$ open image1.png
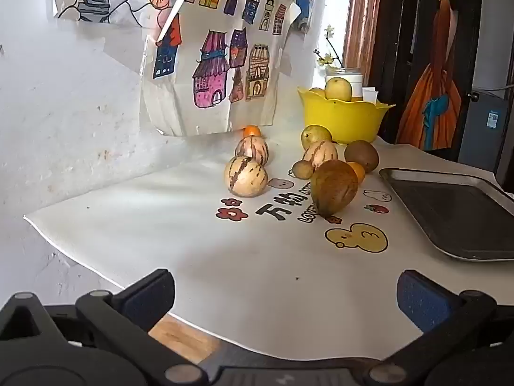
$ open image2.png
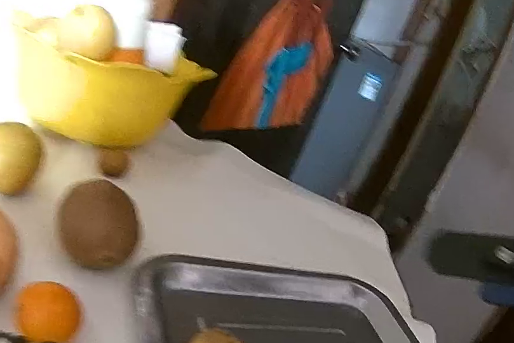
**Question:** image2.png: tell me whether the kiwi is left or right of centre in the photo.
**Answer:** left

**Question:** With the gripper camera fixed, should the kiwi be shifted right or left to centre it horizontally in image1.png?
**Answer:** left

